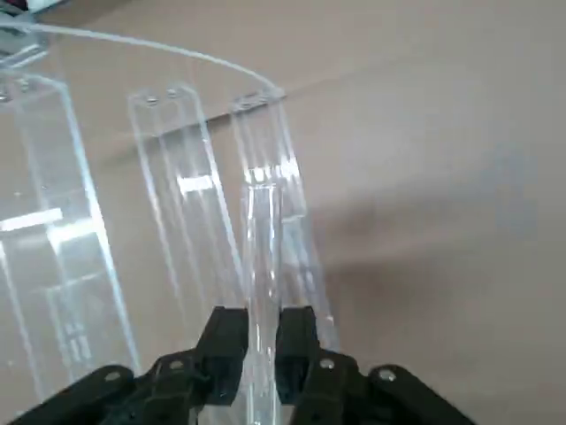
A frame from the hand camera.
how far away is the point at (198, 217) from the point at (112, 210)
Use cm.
11.1

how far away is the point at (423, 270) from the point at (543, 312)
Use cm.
10.9

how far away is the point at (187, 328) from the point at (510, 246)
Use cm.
34.4

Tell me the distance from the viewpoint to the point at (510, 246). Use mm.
309

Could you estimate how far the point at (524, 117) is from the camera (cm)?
29.8

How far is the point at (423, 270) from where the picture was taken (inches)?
12.9

